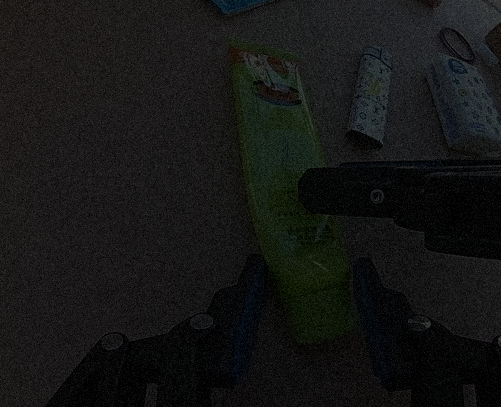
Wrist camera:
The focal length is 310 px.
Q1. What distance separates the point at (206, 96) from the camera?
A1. I'd say 15.2 centimeters.

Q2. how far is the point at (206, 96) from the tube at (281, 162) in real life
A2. Around 5.6 centimeters, point to point.

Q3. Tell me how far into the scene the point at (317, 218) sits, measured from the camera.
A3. 12.8 centimeters, roughly.

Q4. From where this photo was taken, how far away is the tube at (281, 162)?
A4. It's about 13.5 centimeters away.

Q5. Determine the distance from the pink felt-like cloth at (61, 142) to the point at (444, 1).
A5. They're about 42.6 centimeters apart.

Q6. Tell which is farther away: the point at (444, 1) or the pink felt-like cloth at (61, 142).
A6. The point at (444, 1), I'd say.

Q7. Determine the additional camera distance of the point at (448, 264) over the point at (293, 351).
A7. That's about 2.9 centimeters.

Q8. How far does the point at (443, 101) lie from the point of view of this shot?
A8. It's about 17.9 centimeters away.

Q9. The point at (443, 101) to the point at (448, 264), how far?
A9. About 11.7 centimeters apart.

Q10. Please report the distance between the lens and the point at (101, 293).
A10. I'd say 11.7 centimeters.

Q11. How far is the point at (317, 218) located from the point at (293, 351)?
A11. Approximately 6.1 centimeters.

